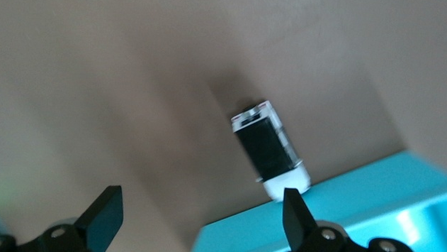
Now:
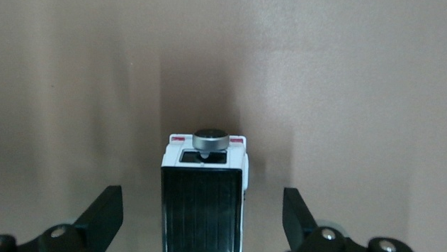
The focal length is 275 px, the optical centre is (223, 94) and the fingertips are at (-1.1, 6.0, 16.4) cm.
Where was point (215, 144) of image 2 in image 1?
[252, 111]
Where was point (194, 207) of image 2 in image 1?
[256, 142]
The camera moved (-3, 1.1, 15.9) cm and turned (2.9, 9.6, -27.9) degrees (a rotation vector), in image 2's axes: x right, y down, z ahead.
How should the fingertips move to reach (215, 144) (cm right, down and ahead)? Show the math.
In image 1: (252, 111)
Lens distortion: small
Corrected for the turn = (252, 111) rotated by (-2.9, -9.6, 27.9) degrees = (193, 125)
Disparity in x = 193 − 215 = -22 px
Pixels from centre = 193 − 223 = -30 px
Depth = (focal length × move right − pixels from centre × move ahead) / disparity = (275 × (-3) − (-30) × 15.9) / (-22) = (-825 − (-477)) / (-22) = -348 / (-22) = 15.8 cm
Right of the camera = (x − centre x) × depth / focal length = (215 − 223) × 15.8 / 275 = -0.5 cm
Down from the camera = (y − centre y) × depth / focal length = (144 − 94) × 15.8 / 275 = 2.9 cm
From the fingertips = (right, down, depth) − fingertips = (-0.5, 2.9, 15.8) − (-1.1, 6.0, 16.4) = (0.6, -3.1, -0.6) cm
Between the fingers? no
